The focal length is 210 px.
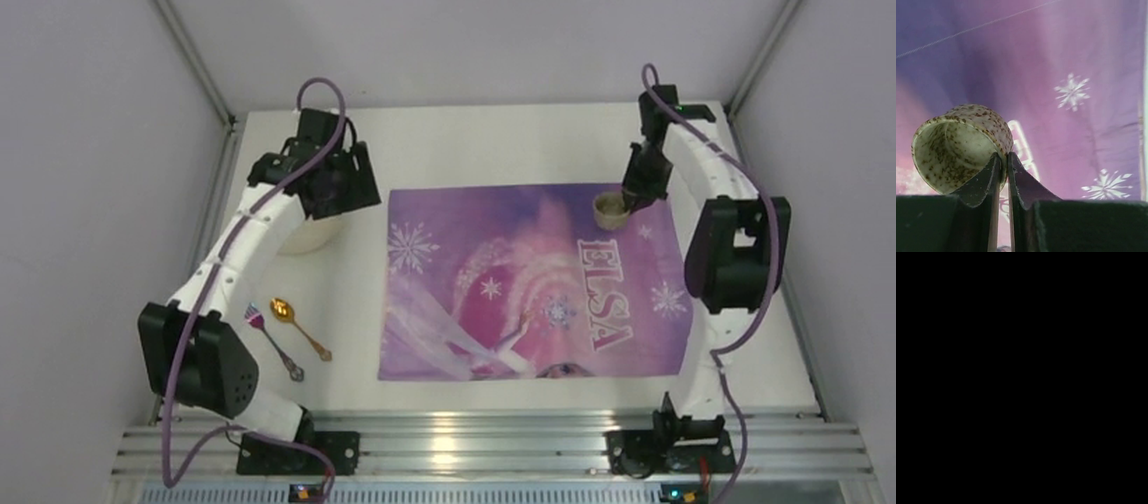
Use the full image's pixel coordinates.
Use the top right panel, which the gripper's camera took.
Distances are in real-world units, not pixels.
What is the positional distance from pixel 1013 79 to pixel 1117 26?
9.1 cm

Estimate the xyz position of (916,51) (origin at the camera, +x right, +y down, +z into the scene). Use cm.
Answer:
(-9.0, -6.4, 16.9)

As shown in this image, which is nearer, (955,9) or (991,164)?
(991,164)

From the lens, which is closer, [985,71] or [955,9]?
[955,9]

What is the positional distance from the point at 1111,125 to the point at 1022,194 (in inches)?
6.57

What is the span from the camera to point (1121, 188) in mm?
273

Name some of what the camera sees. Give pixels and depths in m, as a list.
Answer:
- cup [954, 147]: 0.172 m

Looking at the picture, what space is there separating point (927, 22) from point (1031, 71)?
0.303ft

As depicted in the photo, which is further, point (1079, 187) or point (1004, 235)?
point (1004, 235)

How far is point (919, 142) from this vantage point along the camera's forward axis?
0.459 feet

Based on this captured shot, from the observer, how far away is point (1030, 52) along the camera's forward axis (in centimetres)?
17.1

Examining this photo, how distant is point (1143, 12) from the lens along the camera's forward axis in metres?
0.16

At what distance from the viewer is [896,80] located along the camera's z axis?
0.18m

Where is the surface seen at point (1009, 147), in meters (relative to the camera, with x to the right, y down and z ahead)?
(-0.009, 0.015, 0.148)

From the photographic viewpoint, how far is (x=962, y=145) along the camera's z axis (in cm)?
16.9

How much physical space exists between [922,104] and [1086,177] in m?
0.21

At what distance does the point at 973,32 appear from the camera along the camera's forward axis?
162 millimetres

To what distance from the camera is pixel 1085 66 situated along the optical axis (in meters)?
0.18
